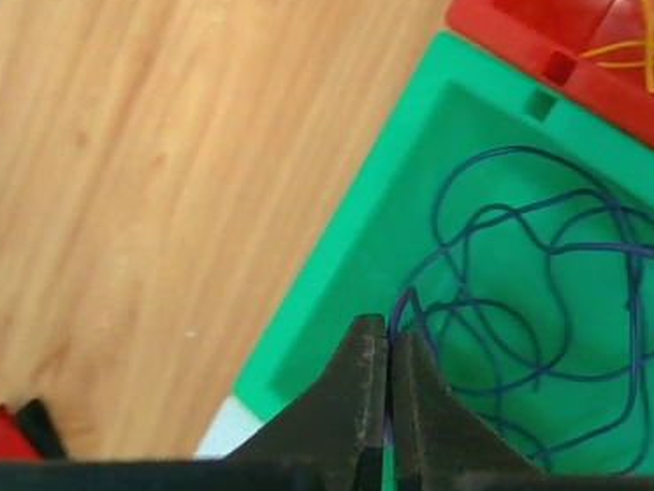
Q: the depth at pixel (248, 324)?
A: Around 32.4 centimeters.
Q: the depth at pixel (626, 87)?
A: Around 16.9 centimeters.
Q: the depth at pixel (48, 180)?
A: Around 39.1 centimeters.
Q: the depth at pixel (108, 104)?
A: Around 37.0 centimeters.
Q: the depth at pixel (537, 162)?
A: Around 23.2 centimeters.
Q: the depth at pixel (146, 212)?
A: Around 35.5 centimeters.
